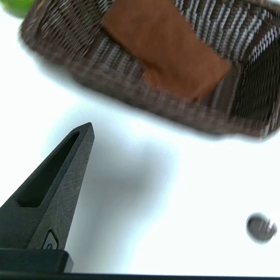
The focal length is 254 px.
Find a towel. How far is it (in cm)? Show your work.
Location: (165, 47)
Edge pixels: (141, 65), (189, 22)
Apparent size = sqrt((189 - 141)^2 + (65 - 22)^2) = 64 px
Real size ≈ 8.9 cm
Distance from the camera = focal length * real size / apparent size = 254 * 8.9 / 64 = 35.3 cm
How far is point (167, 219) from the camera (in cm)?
31.8
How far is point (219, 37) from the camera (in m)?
0.389
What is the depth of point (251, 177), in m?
0.357
